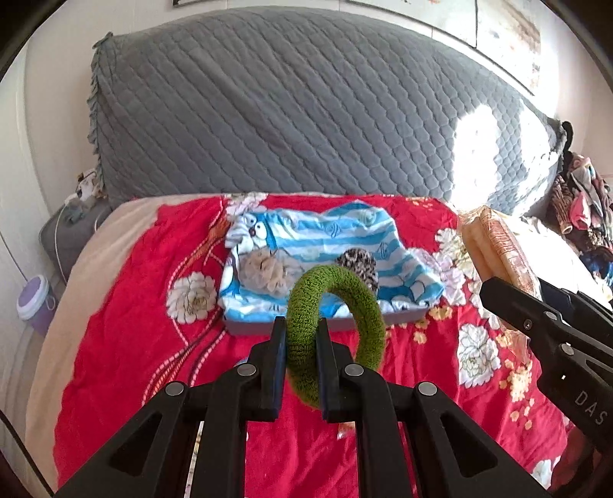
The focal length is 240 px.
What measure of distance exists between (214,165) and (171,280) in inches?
15.34

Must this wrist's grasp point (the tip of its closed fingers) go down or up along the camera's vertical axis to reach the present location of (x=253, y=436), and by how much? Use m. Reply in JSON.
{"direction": "down", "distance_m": 0.174}

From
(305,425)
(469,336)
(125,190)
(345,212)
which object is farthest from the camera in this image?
(125,190)

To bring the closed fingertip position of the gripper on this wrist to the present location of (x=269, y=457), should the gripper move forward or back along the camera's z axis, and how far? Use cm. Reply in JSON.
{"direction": "forward", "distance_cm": 7.4}

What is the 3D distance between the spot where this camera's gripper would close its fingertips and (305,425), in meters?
0.20

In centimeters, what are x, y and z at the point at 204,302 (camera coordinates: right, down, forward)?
(-15.9, 6.5, 35.9)

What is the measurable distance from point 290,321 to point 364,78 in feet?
2.25

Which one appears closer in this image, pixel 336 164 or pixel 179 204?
pixel 179 204

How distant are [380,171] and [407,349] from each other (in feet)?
1.80

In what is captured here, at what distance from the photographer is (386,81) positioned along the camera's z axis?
0.50m

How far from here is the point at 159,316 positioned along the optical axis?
32.1 centimetres

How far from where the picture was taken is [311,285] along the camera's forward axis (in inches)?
4.72

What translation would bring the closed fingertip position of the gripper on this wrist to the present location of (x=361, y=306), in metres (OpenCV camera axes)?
(0.035, -0.008, 0.006)

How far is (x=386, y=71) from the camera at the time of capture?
48.1cm

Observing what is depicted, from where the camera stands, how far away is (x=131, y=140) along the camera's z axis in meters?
0.50

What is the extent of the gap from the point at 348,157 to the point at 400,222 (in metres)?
0.26

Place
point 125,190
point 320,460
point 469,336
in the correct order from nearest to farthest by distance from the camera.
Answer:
1. point 320,460
2. point 469,336
3. point 125,190

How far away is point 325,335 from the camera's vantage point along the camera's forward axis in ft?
0.33

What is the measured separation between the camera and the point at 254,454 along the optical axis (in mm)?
205

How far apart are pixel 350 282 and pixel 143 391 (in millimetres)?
310

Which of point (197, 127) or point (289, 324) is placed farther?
point (197, 127)

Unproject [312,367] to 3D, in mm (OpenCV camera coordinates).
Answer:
(5, 49, 102)

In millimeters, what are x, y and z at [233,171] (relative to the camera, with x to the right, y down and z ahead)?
(-199, -258, 624)

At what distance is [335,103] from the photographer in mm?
539

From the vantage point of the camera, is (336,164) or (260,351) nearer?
(260,351)

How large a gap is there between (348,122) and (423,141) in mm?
258

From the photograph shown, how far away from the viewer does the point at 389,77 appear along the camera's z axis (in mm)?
493
